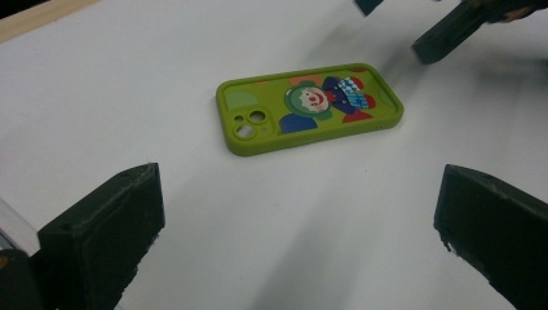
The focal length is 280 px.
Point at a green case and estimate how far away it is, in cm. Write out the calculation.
Location: (291, 109)
Endpoints: (221, 121), (389, 88)
Size in the image = sqrt((389 - 221)^2 + (121 - 88)^2) = 171 px
Actual size ≈ 15.1 cm
Distance = focal length * actual size / size in the image = 280 * 15.1 / 171 = 24.7 cm
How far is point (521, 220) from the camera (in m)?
0.065
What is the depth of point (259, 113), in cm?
22.8
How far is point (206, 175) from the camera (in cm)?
20.3
